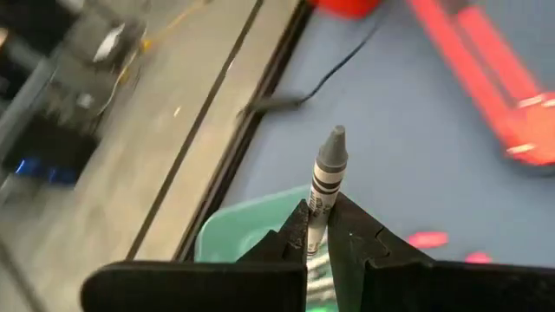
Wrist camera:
The estimated depth of the bin @ (247, 233) from the camera is 0.32 m.
The estimated depth of the thin grey paper-wrapped crayon @ (327, 173) from the camera is 0.08 m.
The estimated depth of the spot at pixel (181, 109) from the camera is 1.95 m.
The estimated depth of the spot at pixel (114, 18) from the camera is 2.61 m.
